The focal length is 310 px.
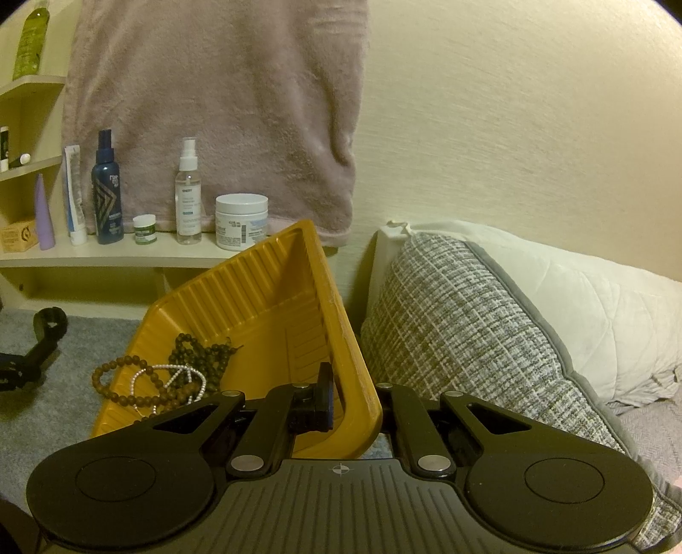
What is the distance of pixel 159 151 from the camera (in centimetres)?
33.0

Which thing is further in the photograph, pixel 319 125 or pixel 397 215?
pixel 397 215

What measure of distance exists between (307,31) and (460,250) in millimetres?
314

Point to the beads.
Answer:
[188, 354]

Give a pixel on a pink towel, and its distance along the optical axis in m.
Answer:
(213, 107), 0.317 m

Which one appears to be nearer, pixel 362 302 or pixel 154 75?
pixel 154 75

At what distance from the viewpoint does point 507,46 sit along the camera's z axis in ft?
1.14

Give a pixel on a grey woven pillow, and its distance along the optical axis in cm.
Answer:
(469, 333), 23.5 cm

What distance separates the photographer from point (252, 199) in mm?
351

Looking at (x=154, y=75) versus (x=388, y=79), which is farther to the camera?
(x=388, y=79)

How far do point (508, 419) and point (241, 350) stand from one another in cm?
27.1

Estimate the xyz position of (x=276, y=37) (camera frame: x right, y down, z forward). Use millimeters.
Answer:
(-77, -306, 283)

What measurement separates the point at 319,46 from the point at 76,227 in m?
0.39

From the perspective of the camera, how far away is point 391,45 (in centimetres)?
34.2

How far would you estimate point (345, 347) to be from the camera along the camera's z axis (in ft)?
0.43

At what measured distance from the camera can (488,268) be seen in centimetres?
27.3

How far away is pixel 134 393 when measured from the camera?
0.22m

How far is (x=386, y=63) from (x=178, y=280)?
398 mm

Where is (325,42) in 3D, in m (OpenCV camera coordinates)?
(-0.019, -0.301, 0.293)

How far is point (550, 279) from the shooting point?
357 millimetres
